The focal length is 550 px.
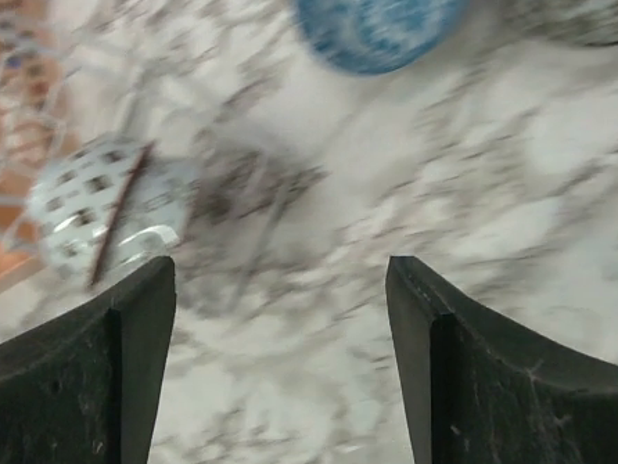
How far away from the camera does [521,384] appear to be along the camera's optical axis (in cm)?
6.5

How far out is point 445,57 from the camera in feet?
1.165

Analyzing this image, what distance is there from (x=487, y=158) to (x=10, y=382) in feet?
1.064

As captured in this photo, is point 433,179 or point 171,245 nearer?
point 171,245

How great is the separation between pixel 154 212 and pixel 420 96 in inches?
7.53

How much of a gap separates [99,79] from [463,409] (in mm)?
545

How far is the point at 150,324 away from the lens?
12.4 cm

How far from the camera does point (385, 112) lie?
0.381 m

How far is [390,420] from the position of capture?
15.78 inches

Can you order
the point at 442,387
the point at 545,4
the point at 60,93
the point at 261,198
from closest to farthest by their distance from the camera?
the point at 442,387
the point at 545,4
the point at 261,198
the point at 60,93

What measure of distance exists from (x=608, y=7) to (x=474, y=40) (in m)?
0.079

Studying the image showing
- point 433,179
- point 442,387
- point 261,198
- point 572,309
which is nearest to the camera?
point 442,387

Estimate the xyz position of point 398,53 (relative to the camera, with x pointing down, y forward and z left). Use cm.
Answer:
(-11.6, 34.9, -5.8)

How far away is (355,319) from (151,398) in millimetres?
292

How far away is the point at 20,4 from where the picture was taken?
564 millimetres

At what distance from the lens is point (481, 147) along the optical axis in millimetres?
348

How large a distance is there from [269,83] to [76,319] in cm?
35.8

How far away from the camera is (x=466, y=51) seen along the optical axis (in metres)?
0.348

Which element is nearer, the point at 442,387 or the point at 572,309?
the point at 442,387

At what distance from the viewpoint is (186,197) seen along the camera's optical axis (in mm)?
344

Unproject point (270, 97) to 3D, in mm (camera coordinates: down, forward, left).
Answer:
(-108, 431, 31)

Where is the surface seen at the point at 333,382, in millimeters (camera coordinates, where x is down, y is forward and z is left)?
(115, 424, -18)

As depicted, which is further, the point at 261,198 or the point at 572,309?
the point at 261,198
